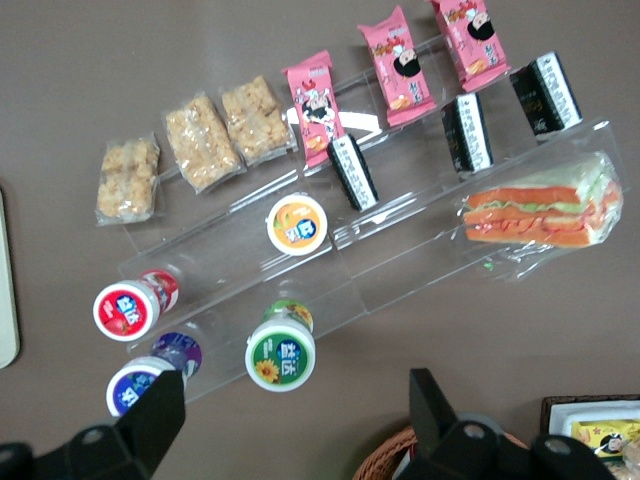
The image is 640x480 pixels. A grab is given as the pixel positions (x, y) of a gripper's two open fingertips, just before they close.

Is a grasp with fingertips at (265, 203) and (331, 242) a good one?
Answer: Yes

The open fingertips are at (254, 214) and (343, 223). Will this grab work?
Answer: Yes

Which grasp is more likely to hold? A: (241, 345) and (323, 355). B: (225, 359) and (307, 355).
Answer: A

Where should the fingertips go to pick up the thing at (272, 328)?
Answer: [[240, 335], [326, 352]]

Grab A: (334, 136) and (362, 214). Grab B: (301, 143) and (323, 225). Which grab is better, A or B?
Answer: A

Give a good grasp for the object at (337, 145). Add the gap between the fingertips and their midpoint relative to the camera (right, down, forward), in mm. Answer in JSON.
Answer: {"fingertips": [[327, 185], [373, 165]], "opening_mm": 52, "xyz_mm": [27, -68, 403]}

